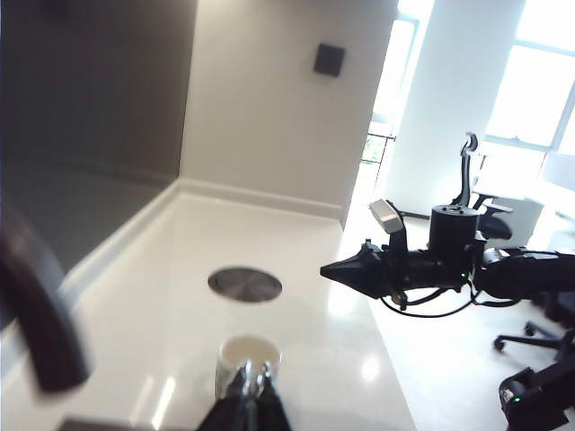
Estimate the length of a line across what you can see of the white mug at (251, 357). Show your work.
Actual size ~ 9.2 cm
Edge pixels: (216, 371), (277, 347)
Apparent size = sqrt((277 - 216)**2 + (371 - 347)**2) = 66 px
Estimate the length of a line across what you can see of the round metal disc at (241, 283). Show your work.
Actual size ~ 16.4 cm
Edge pixels: (208, 280), (281, 288)
Apparent size = sqrt((281 - 208)**2 + (288 - 280)**2) = 73 px
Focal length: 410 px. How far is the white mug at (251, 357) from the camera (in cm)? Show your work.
Depth = focal length * actual size / apparent size = 410 * 9.2 / 66 = 57.2 cm
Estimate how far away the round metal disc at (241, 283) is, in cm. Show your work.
Depth = focal length * actual size / apparent size = 410 * 16.4 / 73 = 92.1 cm
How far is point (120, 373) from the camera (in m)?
0.606
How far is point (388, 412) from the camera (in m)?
0.622
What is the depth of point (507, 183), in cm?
399.3
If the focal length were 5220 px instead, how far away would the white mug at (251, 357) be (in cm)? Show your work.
Depth = focal length * actual size / apparent size = 5220 * 9.2 / 66 = 727.6 cm
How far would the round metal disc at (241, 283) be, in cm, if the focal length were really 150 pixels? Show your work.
Depth = focal length * actual size / apparent size = 150 * 16.4 / 73 = 33.7 cm
